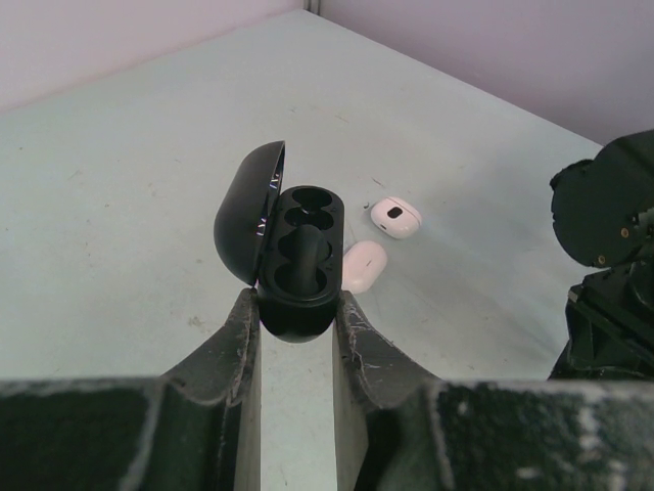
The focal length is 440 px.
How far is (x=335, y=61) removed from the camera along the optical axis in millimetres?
753

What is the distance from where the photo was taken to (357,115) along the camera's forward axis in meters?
0.648

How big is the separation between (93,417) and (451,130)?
0.670 m

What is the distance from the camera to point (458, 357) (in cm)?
40.6

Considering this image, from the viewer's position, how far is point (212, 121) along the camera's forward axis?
0.606 meters

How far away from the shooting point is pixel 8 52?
1.787ft

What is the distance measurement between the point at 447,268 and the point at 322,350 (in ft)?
0.554

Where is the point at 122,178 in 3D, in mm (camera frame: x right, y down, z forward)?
(-244, -79, 512)

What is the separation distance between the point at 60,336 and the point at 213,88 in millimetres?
432

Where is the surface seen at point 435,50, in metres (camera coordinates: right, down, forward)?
(0.195, -0.350, 0.795)

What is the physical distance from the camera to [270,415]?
352 mm

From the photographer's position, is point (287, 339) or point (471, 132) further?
point (471, 132)

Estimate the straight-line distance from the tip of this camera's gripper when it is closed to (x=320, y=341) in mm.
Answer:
261

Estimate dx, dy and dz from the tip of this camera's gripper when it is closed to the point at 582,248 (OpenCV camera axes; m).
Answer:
(0.151, -0.017, 0.100)

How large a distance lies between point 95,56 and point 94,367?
1.616 feet

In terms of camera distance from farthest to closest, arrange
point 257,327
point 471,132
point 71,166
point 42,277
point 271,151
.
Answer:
point 471,132 > point 71,166 > point 42,277 > point 271,151 > point 257,327

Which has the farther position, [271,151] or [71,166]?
[71,166]

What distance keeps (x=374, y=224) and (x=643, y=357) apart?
278 millimetres

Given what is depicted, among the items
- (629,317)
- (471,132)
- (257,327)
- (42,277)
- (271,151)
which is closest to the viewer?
(257,327)

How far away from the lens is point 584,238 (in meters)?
0.248

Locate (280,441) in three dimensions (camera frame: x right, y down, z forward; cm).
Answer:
(-3.6, 15.3, 34.0)

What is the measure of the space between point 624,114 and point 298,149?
492 millimetres

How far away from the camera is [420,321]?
0.427 meters

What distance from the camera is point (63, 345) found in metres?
0.370

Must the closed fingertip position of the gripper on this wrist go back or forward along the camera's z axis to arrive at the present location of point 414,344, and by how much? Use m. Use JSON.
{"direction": "forward", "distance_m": 0.260}

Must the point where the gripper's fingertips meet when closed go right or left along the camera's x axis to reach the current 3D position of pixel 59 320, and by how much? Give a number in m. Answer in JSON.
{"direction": "left", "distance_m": 0.233}
